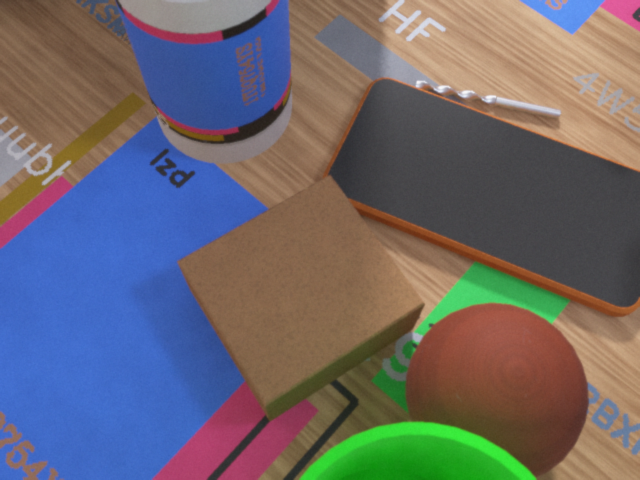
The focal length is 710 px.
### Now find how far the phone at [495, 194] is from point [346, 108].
8.0 cm

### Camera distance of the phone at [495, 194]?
30.6 cm

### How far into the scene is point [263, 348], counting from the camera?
25.0 cm

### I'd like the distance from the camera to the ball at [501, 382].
22.0 cm

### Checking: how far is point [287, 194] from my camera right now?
31.3 cm

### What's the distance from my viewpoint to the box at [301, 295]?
25.8 cm

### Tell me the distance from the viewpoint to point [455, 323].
23.9 cm

